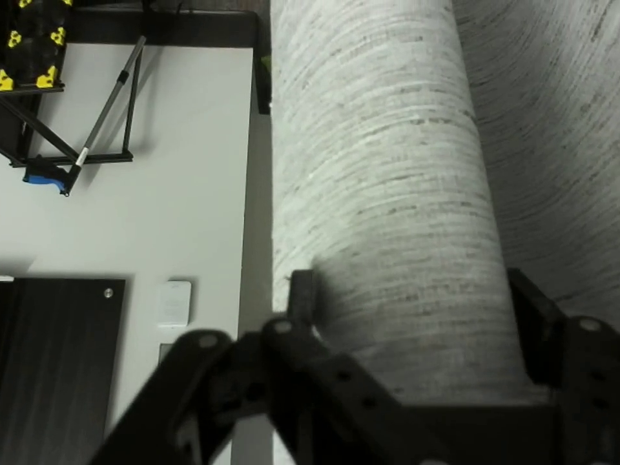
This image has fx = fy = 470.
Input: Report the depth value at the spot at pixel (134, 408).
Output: The photo places the spot at pixel (134, 408) at a depth of 0.09 metres.
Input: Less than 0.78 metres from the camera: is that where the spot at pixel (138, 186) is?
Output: no
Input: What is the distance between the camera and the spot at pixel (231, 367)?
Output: Along the camera's viewing axis, the spot at pixel (231, 367) is 0.11 metres out.
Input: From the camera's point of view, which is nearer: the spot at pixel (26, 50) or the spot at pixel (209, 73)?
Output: From the camera's viewpoint, the closer of the spot at pixel (26, 50) and the spot at pixel (209, 73) is the spot at pixel (26, 50).
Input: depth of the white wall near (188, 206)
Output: In camera coordinates, the white wall near (188, 206) has a depth of 1.60 metres.
